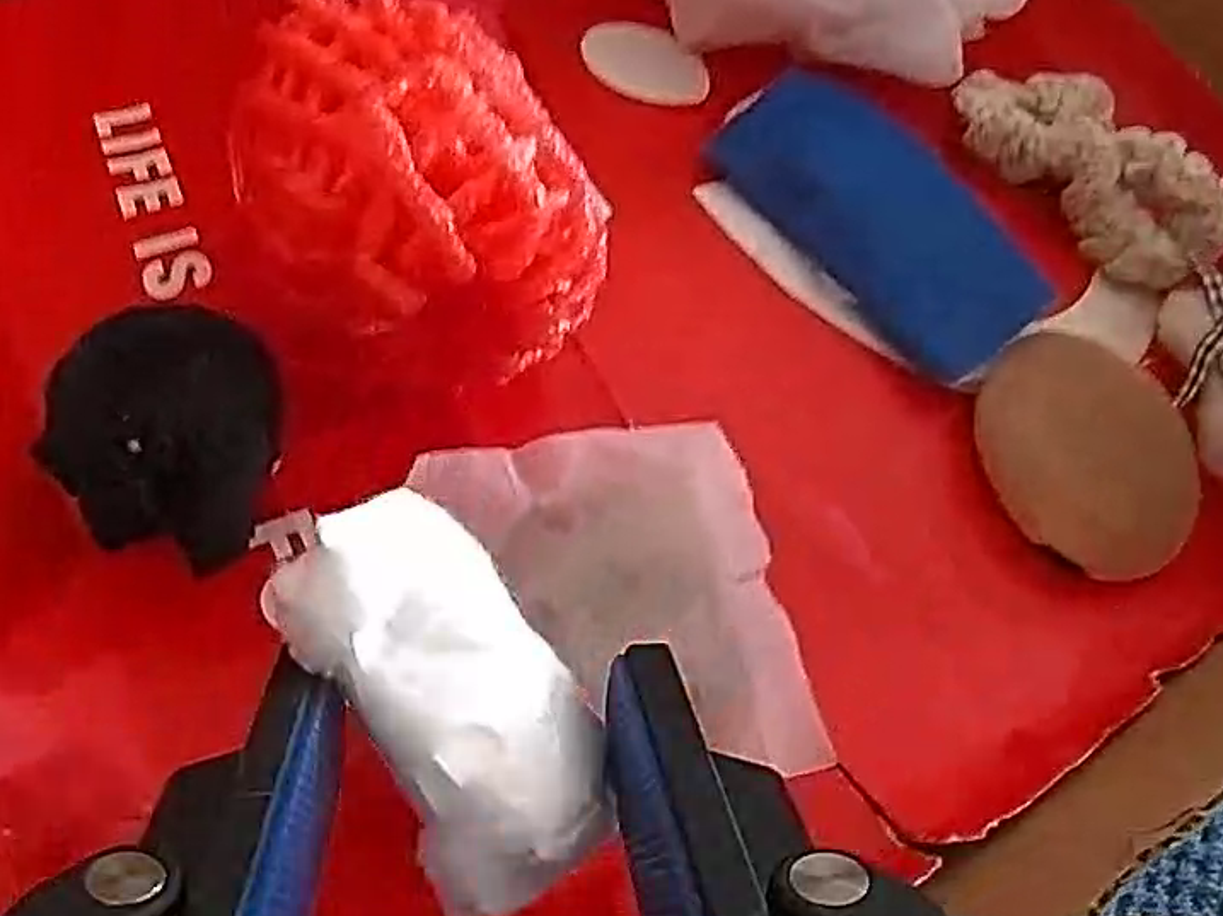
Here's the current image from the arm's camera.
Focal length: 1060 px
Question: Suppose someone exchanges the positions of the red knitted ball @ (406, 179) and the black pom-pom; where would the black pom-pom sit relative to the red knitted ball in the photo, left or right?
(A) left
(B) right
Answer: B

Question: If I stand where the camera is, which way do I move my hand to go from the beige scrunchie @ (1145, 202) to the red knitted ball, left or right?
(A) left
(B) right
Answer: A

Question: With fake shallow focus locked on the nearest part of the scene, which of the black pom-pom or the beige scrunchie would look softer?
(A) the beige scrunchie
(B) the black pom-pom
Answer: A

Question: Sweeping the beige scrunchie away from the black pom-pom means moving it which way in the image, left or right?
(A) left
(B) right
Answer: B

Question: If objects in the photo were listed from top to bottom, which of the black pom-pom or the beige scrunchie would come later?
(A) the beige scrunchie
(B) the black pom-pom
Answer: B

